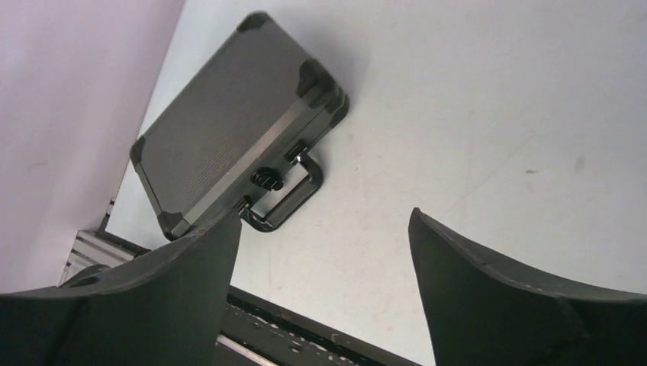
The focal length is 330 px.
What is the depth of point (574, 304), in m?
0.052
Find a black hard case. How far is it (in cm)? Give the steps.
Position in the image: (262, 102)
Edges: (164, 235), (317, 62)
Apparent size = √((317 - 164)² + (235 - 62)²) = 231 px
True size ≈ 32.7 cm
Depth = focal length × true size / apparent size = 330 × 32.7 / 231 = 46.7 cm
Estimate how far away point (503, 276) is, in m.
0.079
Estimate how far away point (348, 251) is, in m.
0.455
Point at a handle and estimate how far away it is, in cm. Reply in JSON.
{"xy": [265, 224], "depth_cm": 49.7}
